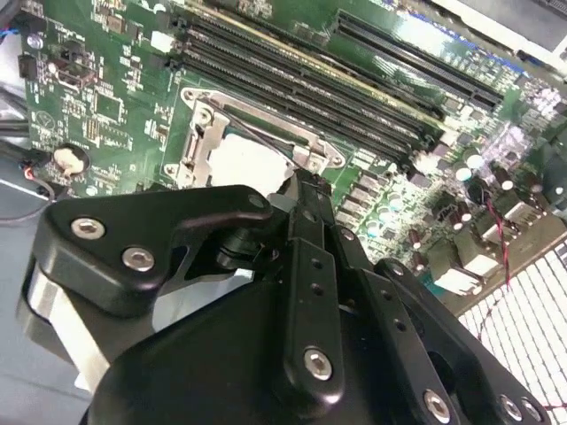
what is distance of the spot at [233, 46] to the camera
Tell me briefly. Answer: Its depth is about 17.5 centimetres.
What distance separates the spot at [273, 204] from the camera? Tell me briefly. Answer: Looks like 12.4 centimetres.
Estimate the distance between the camera and the spot at [533, 35]. Tell me briefly. Answer: It's about 9.9 centimetres away.
